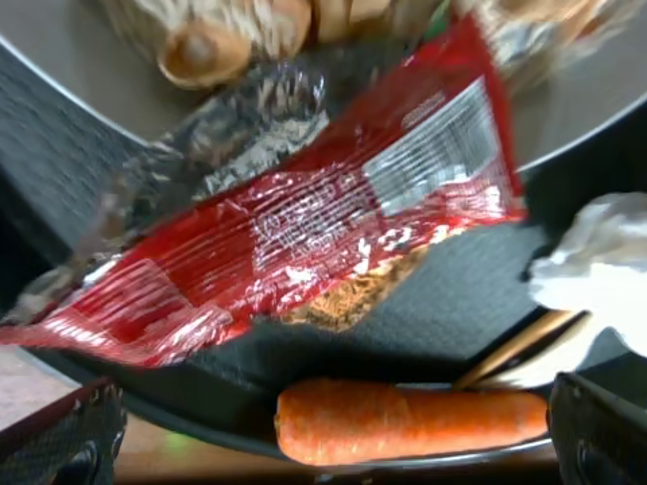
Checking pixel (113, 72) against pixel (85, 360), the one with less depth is pixel (113, 72).
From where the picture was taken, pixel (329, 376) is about 183 mm away.
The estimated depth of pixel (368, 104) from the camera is 83 mm.
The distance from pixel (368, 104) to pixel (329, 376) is 129 mm.
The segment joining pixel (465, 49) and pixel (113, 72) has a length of 74 mm.
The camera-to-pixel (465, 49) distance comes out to 82 mm.
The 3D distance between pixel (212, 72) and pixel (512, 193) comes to 72 mm.
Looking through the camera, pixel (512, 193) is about 94 mm away.
